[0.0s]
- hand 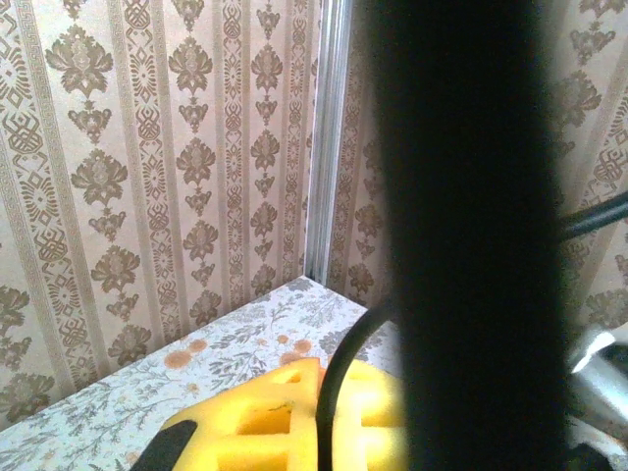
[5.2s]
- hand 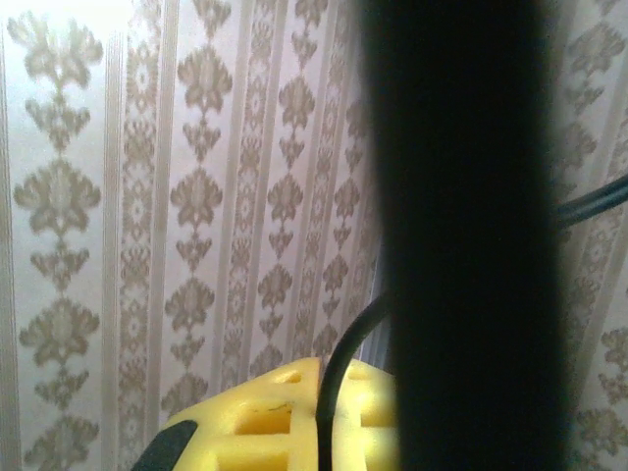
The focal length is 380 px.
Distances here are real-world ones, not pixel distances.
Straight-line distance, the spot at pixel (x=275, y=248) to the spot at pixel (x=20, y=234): 306 mm.
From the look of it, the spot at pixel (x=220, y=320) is 523 mm from the camera.
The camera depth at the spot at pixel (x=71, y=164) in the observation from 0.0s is 453 mm.
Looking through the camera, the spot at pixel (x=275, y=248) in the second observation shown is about 564 mm away.
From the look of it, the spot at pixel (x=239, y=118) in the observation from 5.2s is 467 mm from the camera.
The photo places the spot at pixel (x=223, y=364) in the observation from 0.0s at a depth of 603 mm.
